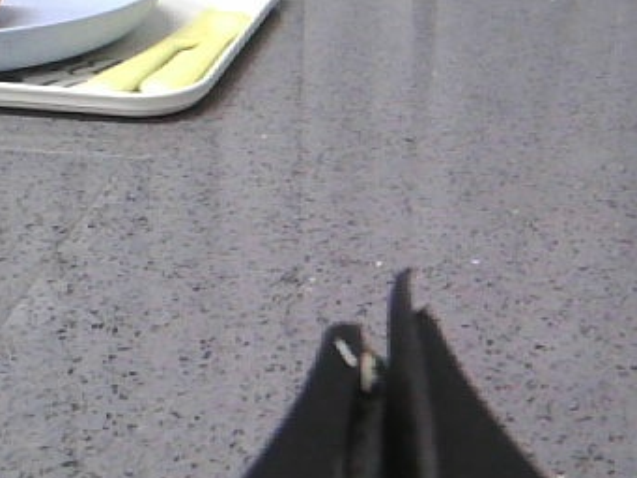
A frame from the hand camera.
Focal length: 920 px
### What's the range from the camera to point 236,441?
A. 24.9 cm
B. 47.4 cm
A

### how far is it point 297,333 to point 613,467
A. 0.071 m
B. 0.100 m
B

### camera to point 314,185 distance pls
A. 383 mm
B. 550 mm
A

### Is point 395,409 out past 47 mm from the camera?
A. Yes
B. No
A

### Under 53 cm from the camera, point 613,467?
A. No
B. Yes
B

